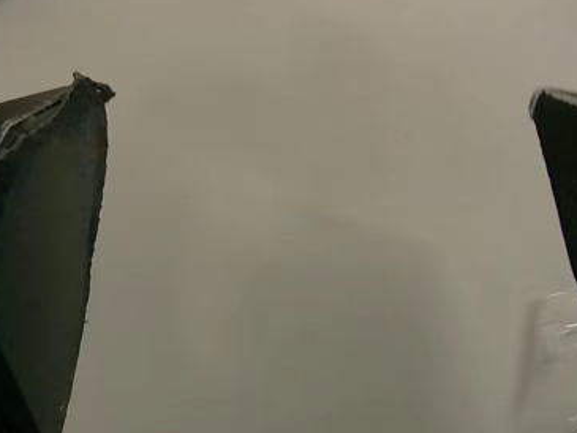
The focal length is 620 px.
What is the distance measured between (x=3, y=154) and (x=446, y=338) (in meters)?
0.082

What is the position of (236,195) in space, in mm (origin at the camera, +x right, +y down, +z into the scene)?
(-10, -4, 119)

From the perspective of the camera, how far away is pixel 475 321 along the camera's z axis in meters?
0.114

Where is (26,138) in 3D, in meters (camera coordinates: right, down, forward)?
(-0.028, -0.009, 0.066)

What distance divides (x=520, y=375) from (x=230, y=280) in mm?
54

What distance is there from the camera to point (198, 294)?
0.109 meters

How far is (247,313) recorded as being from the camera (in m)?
0.111

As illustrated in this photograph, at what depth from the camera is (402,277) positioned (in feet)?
0.385

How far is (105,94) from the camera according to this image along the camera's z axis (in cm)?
11.8

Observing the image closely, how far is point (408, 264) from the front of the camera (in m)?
0.118

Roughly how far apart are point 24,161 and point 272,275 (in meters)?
0.059

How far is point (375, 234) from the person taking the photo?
0.393ft

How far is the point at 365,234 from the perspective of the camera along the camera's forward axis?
0.393 ft

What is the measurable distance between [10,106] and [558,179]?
75mm

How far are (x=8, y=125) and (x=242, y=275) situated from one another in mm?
56

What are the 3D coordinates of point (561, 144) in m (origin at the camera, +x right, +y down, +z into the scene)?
(0.039, -0.010, 0.087)

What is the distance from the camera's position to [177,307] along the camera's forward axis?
0.106 metres
